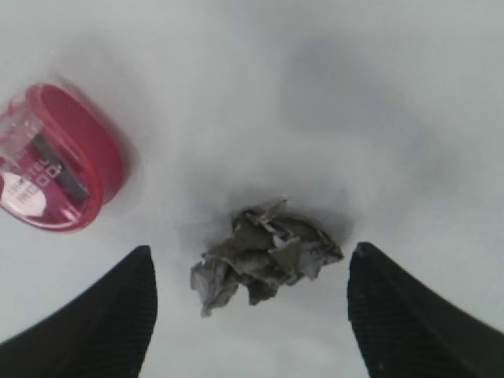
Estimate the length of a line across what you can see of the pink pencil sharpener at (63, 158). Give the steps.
Physical size ≈ 4.3 cm
Endpoints: (63, 87), (63, 231)
Size in the image = 231 - 87 = 144 px
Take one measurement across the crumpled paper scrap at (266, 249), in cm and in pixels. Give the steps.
Physical size ≈ 5.0 cm
Endpoints: (190, 284), (318, 226)
Size in the image = √((318 - 190)² + (284 - 226)²) = 141 px
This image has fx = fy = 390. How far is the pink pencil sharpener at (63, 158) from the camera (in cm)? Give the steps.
Distance = focal length × physical size / size in the image = 390 × 4.3 / 144 = 11.6 cm
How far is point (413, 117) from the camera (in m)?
0.112
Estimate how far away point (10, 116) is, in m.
0.109
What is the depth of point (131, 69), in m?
0.114
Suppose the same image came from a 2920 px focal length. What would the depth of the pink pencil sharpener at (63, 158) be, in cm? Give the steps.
Distance = focal length × physical size / size in the image = 2920 × 4.3 / 144 = 87.2 cm
